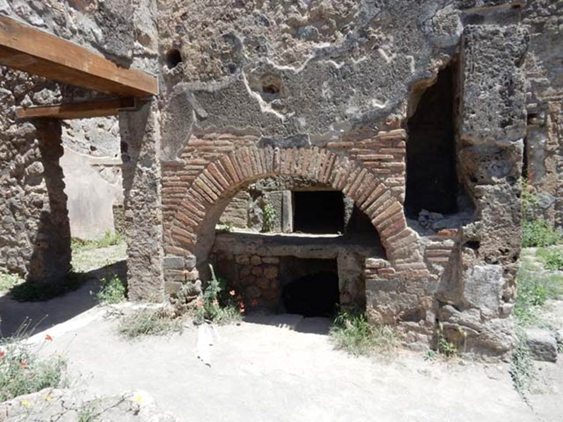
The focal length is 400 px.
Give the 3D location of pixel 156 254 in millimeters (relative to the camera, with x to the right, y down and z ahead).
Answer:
(-1435, 495, 4543)

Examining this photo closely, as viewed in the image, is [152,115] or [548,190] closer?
[152,115]

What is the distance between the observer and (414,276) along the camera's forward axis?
376cm

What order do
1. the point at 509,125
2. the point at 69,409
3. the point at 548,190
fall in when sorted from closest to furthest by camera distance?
1. the point at 69,409
2. the point at 509,125
3. the point at 548,190

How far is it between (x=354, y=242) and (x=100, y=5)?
3.49 meters

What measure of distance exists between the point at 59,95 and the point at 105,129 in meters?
5.48

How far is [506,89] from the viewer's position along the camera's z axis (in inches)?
133

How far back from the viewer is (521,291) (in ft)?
14.9

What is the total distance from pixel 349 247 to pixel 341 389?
155cm

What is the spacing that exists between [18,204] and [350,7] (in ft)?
16.1

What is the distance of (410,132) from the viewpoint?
206 inches

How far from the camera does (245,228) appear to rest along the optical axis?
8734mm

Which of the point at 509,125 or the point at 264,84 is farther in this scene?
the point at 264,84

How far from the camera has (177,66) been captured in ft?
14.3

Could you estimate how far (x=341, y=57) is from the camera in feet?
12.6

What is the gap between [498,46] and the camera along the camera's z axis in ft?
11.1

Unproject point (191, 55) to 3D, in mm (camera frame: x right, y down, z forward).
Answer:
(-977, -1693, 4301)

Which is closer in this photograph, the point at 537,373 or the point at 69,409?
the point at 69,409

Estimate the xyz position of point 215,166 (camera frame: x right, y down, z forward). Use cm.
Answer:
(-71, -47, 424)

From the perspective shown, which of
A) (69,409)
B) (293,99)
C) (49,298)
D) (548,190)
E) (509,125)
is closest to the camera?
(69,409)

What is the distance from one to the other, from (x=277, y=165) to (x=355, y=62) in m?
1.24

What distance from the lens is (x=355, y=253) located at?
4.29 metres

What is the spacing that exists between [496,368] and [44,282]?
543 cm
